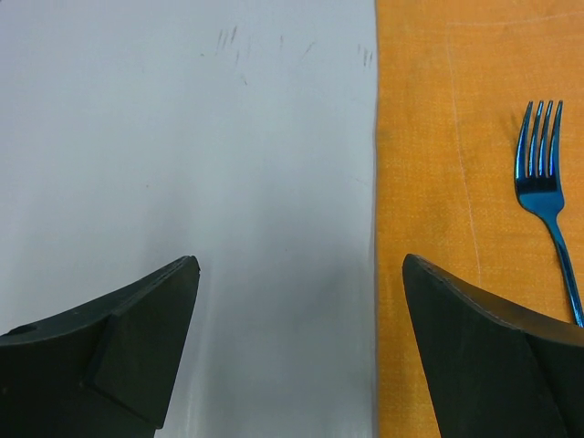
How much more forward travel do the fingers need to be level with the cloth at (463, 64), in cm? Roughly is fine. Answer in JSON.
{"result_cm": 14}
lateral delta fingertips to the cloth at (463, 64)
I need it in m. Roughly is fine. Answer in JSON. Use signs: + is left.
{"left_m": -0.10}
